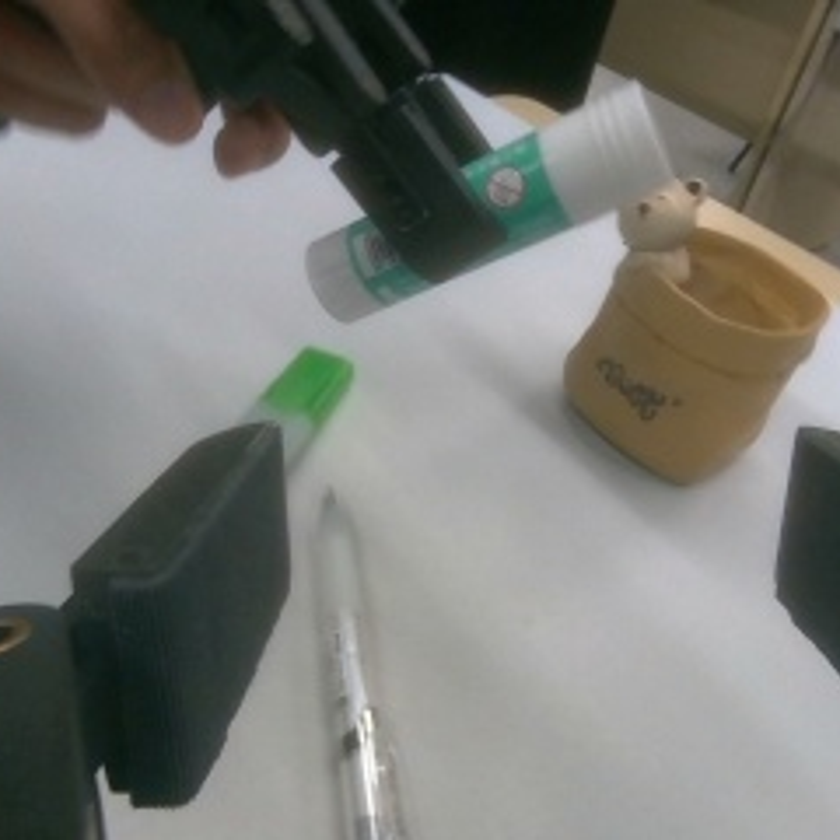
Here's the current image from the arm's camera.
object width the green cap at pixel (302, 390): 0.9 inches
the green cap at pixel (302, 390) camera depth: 11.3 inches
